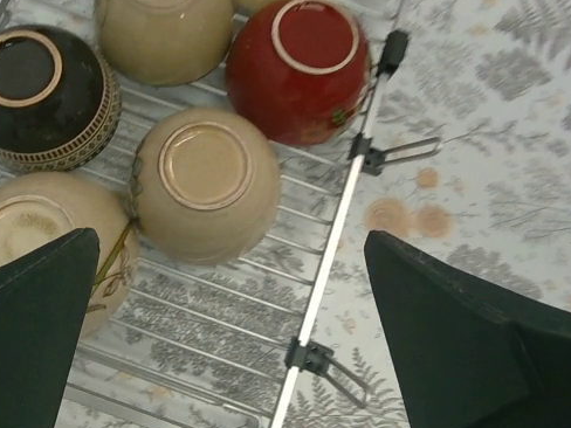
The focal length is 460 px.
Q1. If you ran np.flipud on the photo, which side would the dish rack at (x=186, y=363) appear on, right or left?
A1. Left.

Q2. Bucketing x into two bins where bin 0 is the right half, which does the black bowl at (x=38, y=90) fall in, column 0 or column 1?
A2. Column 1.

